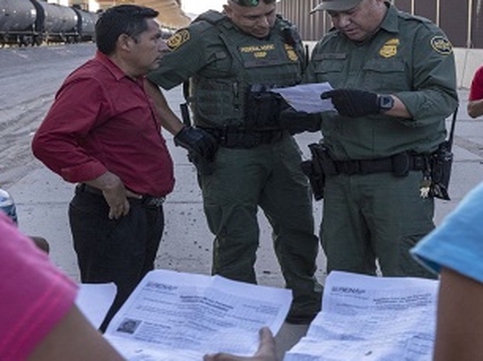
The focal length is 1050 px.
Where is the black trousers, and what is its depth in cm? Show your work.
Location: (114, 243)
Edges: (101, 196), (128, 297)
Apparent size = √((128 − 101)² + (297 − 196)²) = 105 px
Actual size ≈ 46.1 cm
Distance from the camera = focal length × actual size ÷ apparent size = 1050 × 46.1 ÷ 105 = 461.0 cm
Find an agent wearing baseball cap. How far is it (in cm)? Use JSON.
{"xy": [378, 125], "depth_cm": 483.3}
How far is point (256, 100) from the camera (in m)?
5.175
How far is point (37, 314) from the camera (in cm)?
202.6
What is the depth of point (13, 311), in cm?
201.5
